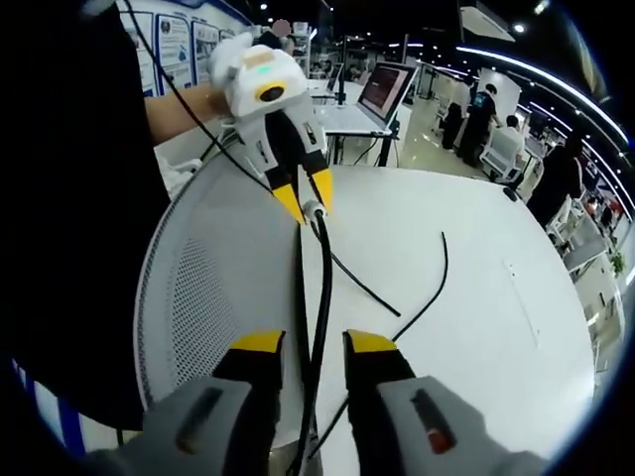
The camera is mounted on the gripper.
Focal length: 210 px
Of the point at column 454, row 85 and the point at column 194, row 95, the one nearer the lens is the point at column 194, row 95.
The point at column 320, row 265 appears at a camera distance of 418 mm.
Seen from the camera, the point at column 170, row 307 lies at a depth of 139 mm.
